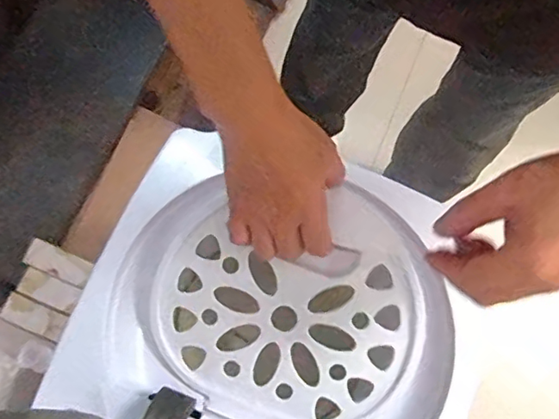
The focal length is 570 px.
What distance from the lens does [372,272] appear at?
49.7 cm

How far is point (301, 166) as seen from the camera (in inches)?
17.22

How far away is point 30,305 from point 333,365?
1.532ft

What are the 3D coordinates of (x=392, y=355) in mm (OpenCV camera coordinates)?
(98, 128, 498)

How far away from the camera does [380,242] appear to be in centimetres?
49.7

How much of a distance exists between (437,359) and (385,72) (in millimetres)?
830

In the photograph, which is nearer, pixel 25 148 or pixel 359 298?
pixel 359 298

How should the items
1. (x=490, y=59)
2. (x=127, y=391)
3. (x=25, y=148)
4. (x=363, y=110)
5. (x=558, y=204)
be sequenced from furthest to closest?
(x=363, y=110) → (x=25, y=148) → (x=490, y=59) → (x=127, y=391) → (x=558, y=204)

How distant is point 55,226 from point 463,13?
0.702 meters

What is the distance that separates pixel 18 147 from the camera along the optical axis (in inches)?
36.32

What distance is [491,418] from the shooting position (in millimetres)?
1078

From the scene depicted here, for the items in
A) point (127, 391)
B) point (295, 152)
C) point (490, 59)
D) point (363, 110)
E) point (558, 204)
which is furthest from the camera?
point (363, 110)

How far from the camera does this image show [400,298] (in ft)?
1.626

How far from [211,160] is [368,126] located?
736 millimetres

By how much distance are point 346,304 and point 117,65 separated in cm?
68.6

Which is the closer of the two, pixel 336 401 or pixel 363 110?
pixel 336 401

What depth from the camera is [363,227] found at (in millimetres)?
500

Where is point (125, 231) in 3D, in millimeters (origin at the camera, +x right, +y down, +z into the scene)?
(-142, 21, 520)

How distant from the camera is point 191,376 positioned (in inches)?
20.19

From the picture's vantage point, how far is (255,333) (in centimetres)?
51.0

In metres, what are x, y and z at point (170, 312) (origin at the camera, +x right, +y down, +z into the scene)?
(-0.099, 0.094, 0.513)

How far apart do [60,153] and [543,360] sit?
3.216 ft

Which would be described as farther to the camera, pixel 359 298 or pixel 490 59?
pixel 490 59
